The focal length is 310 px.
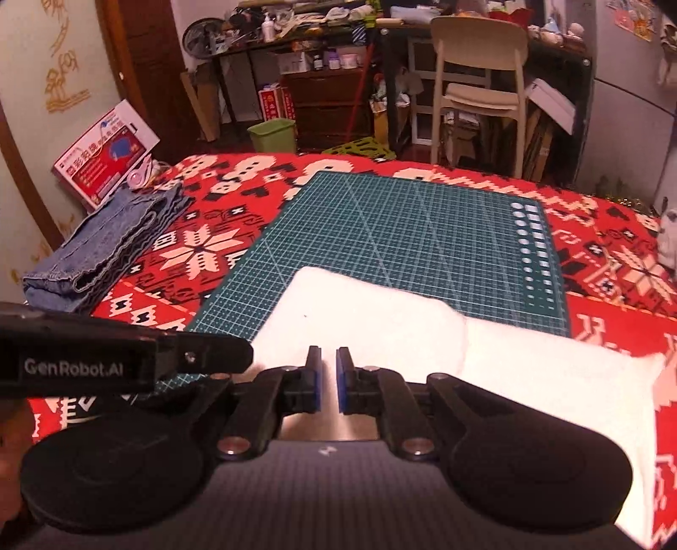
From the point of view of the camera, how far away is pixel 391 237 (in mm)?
295

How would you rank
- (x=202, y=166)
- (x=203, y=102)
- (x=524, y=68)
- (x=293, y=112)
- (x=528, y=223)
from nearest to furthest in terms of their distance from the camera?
1. (x=528, y=223)
2. (x=202, y=166)
3. (x=524, y=68)
4. (x=293, y=112)
5. (x=203, y=102)

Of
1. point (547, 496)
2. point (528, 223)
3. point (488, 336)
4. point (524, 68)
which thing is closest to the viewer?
point (547, 496)

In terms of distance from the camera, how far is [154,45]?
1.609 metres

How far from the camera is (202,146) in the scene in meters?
2.198

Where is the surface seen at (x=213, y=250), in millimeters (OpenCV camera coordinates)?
(-121, -29, 320)

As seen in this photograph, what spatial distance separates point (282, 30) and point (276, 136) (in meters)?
0.667

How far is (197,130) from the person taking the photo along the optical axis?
2249 mm

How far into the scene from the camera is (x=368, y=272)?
0.264m

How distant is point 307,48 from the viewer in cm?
138.2

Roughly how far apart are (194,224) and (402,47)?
63.82 inches

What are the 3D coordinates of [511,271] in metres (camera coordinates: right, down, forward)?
(0.163, -0.005, 0.241)

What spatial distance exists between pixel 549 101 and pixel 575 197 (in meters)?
1.116

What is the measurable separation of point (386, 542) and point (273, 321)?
17.6cm

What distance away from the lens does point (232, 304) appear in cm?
25.5

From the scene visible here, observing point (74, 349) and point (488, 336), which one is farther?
point (488, 336)

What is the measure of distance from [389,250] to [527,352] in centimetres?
15.2

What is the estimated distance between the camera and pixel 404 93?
140.5cm

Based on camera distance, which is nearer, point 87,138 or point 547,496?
point 547,496

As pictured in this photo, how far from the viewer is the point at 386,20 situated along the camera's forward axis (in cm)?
101.2

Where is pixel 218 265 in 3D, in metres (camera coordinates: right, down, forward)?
(-0.106, -0.011, 0.299)

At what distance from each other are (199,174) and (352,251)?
0.343 m

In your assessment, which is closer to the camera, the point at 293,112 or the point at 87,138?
the point at 87,138
